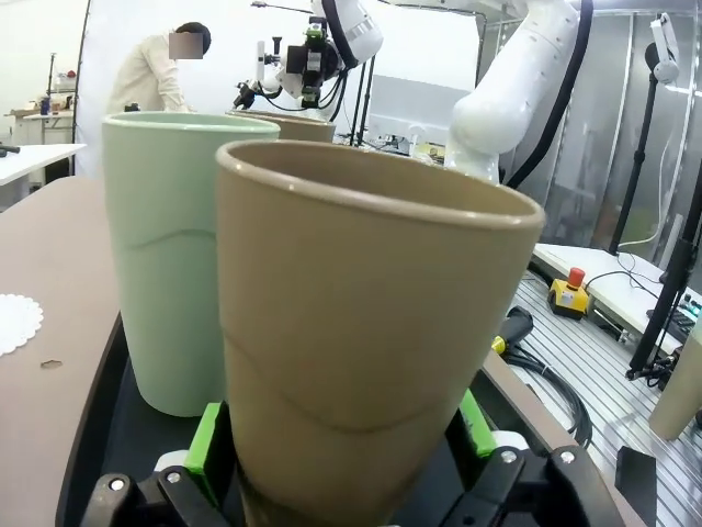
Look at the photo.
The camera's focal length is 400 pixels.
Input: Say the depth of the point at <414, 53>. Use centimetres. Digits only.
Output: 298.5
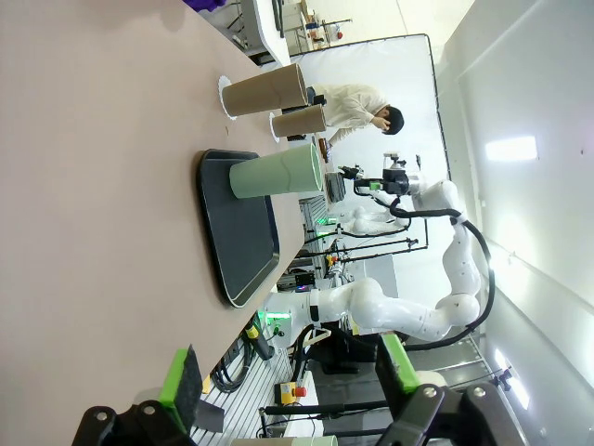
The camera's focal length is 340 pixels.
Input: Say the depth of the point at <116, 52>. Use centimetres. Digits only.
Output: 31.1
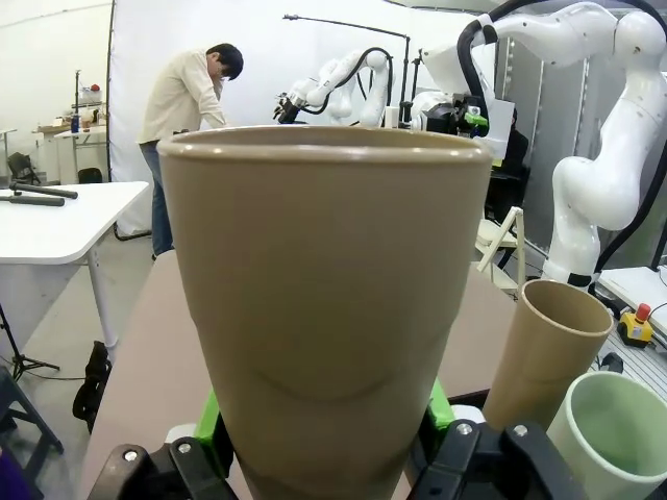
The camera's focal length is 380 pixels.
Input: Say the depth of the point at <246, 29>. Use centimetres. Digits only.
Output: 248.8
